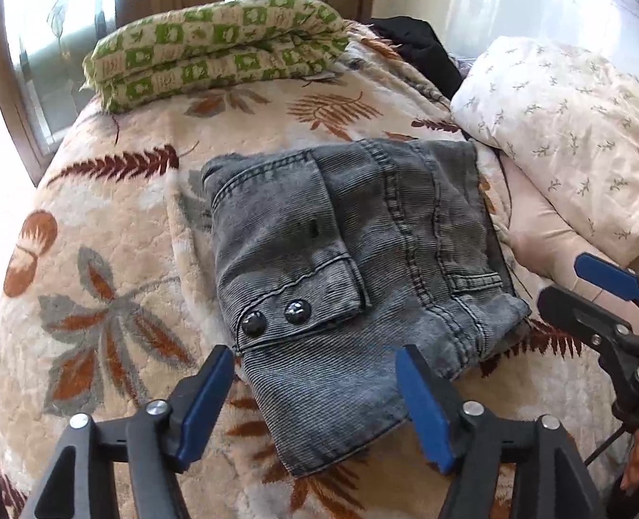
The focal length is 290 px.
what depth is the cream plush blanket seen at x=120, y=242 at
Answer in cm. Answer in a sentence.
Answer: It's roughly 21.1 cm from the lens.
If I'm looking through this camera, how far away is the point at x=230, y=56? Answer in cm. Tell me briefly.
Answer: Roughly 39.2 cm from the viewpoint.
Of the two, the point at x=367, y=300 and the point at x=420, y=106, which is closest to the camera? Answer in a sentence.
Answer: It's the point at x=367, y=300.
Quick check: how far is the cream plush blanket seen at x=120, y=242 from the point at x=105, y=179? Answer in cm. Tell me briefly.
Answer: Just about 11.7 cm.
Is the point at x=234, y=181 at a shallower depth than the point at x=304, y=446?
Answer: nope
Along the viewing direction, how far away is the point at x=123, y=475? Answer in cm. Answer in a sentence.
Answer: The depth is 10.8 cm.
